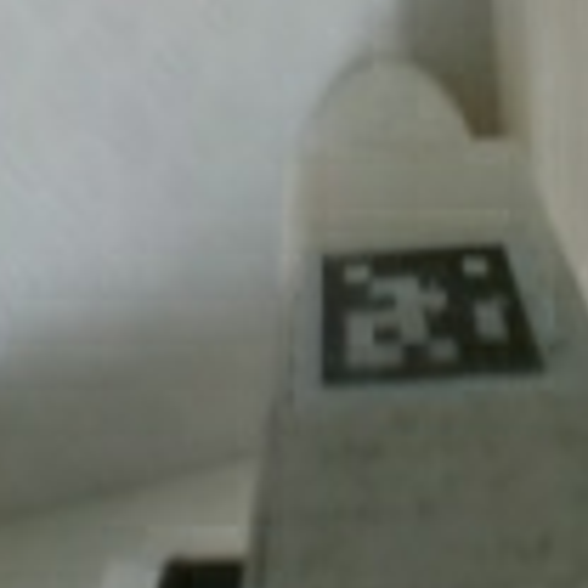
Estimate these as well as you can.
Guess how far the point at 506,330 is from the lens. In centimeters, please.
7.9 cm
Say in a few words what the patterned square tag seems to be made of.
Probably printed paper or a sticker
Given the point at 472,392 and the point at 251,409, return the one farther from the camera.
the point at 251,409
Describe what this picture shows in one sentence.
A blurry close-up shows a pale, greyish panel with a rounded top piece and a square black-and-white marker on it, beside a plain light-coloured surface.
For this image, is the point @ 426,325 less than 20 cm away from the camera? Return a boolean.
true
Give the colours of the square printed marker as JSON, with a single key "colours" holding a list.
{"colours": ["black", "white"]}
